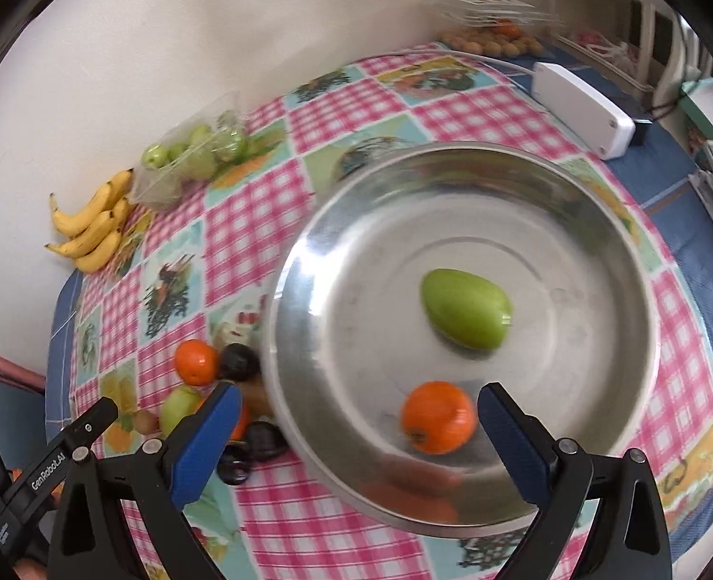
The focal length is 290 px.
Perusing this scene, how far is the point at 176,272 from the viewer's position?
10.76 inches

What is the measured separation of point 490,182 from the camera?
0.18 metres

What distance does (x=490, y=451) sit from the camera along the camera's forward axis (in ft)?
0.42

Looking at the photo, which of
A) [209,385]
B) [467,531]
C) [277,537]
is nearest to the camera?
[467,531]

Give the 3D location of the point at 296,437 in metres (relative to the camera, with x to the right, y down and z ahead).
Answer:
(-0.032, 0.077, 0.135)

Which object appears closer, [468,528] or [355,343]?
[468,528]

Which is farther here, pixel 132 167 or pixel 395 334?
pixel 132 167

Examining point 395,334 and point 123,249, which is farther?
point 123,249

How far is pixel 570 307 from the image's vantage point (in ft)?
0.47

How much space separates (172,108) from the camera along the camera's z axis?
1.049ft

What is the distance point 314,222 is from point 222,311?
0.372 ft

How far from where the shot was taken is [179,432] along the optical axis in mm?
67

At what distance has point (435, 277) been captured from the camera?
0.511ft

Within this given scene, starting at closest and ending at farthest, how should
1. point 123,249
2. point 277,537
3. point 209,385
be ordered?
point 277,537, point 209,385, point 123,249

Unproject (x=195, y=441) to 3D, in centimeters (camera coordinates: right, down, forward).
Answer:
(-4.7, 4.4, 6.7)

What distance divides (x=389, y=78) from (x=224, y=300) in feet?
1.07

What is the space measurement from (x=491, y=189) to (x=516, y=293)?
3.02 inches

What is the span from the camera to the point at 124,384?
0.802 feet

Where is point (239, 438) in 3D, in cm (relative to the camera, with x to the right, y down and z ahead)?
(-7.5, 9.5, 15.8)

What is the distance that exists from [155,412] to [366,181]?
28.1cm

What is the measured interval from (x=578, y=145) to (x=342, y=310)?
0.848 feet

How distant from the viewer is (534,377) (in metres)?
0.14

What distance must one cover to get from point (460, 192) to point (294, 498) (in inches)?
9.46
